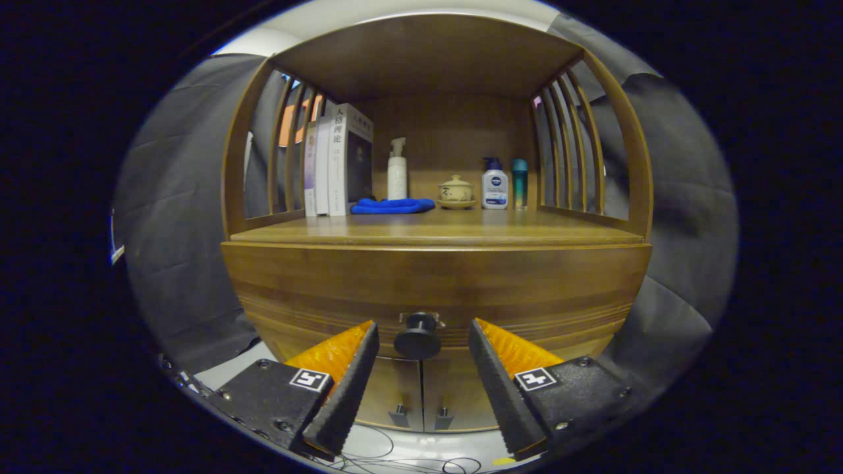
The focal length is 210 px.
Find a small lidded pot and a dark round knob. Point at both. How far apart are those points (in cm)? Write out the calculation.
Small lidded pot: at (455, 191), depth: about 42.2 cm
Dark round knob: at (418, 338), depth: about 14.7 cm
Difference in the image plane: about 20.9 cm
Depth difference = 42.2 - 14.7 = 27.5 cm
Total distance = sqrt(difference in the image plane^2 + depth difference^2) = sqrt(20.9^2 + 27.5^2) = 34.5 cm
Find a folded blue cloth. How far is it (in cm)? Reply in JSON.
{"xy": [392, 206], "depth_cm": 38.4}
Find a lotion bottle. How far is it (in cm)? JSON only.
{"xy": [495, 185], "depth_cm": 44.4}
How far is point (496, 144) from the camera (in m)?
0.449
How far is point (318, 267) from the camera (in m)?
0.184
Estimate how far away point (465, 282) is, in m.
0.176
